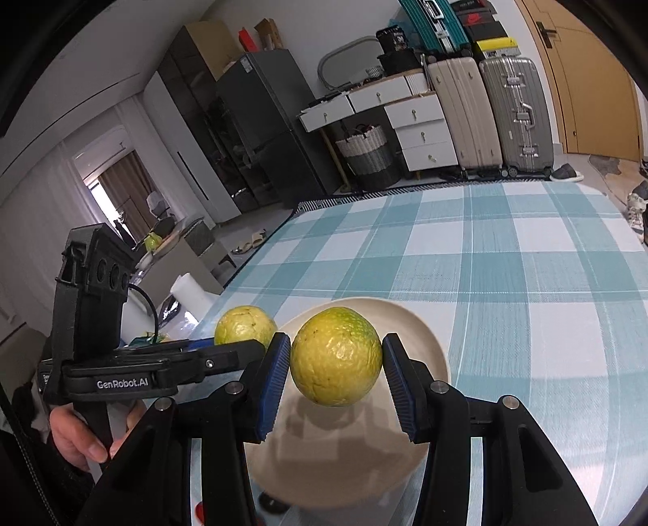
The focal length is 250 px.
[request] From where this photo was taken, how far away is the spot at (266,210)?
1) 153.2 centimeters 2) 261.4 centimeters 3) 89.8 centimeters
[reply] 2
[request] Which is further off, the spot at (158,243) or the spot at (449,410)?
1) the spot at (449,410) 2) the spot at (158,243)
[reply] 2
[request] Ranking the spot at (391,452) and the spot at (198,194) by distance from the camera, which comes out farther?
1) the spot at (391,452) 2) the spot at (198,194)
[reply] 2
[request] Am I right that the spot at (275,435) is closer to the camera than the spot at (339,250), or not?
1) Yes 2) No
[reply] 1
